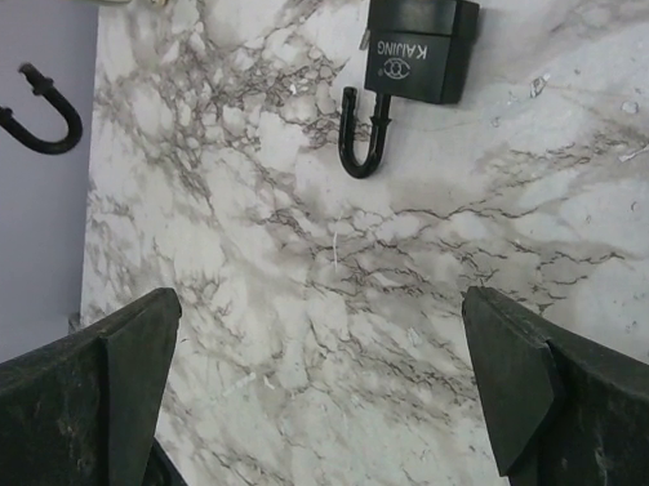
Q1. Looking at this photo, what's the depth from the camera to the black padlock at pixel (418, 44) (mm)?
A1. 239 millimetres from the camera.

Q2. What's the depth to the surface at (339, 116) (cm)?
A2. Roughly 32 centimetres.

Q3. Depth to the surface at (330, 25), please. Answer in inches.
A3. Somewhere near 13 inches.

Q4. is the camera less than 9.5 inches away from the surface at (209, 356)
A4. no

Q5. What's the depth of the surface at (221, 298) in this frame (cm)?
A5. Estimated at 45 centimetres.

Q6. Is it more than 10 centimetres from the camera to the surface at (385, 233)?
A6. yes

